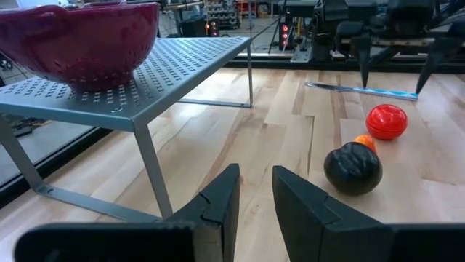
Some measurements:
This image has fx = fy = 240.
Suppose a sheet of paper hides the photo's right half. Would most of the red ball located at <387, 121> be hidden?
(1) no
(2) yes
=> 2
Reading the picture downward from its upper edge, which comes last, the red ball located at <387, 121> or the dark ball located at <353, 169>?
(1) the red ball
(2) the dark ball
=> 2
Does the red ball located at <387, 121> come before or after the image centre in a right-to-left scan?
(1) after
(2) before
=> 2
